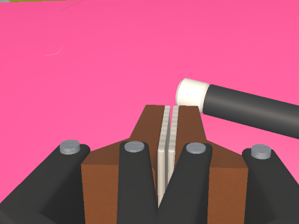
Less than 20 cm between the lens and the point at <128, 83>?
1) Yes
2) No
1
distance from camera to the point at <28, 121>?
1) 24.5 cm
2) 35.3 cm
3) 17.0 cm
3
12 cm: is the point at <88, 84> farther than that from the camera?
1) Yes
2) No
1
Give me the range from the camera to the point at <4, 124>.
1) 17.3 cm
2) 9.1 cm
1
Is distance camera to the point at <287, 86> smaller than 7 cm?
1) No
2) Yes
1
Report the depth value at the point at <102, 98>.
1) 16.5 cm
2) 31.1 cm
1
Roughly how far is the point at <128, 83> from the point at <102, 98> in the actual scene?
1.2 cm
